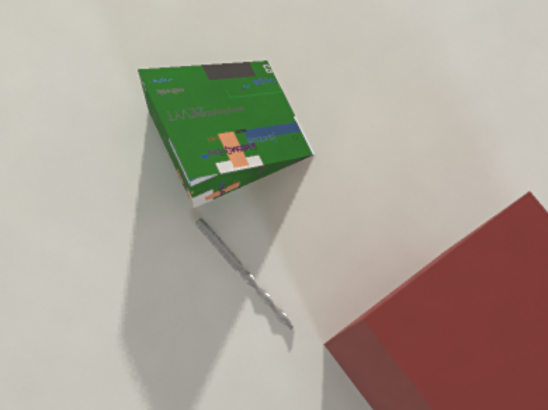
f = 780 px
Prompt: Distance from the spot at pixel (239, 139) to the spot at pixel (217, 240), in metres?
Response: 0.048

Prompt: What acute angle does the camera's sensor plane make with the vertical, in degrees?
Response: 75

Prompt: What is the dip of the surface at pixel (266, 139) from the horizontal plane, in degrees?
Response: 37

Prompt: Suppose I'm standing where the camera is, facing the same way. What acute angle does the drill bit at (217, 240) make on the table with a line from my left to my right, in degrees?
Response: 49

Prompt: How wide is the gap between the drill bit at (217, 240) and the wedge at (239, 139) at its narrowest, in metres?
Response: 0.006

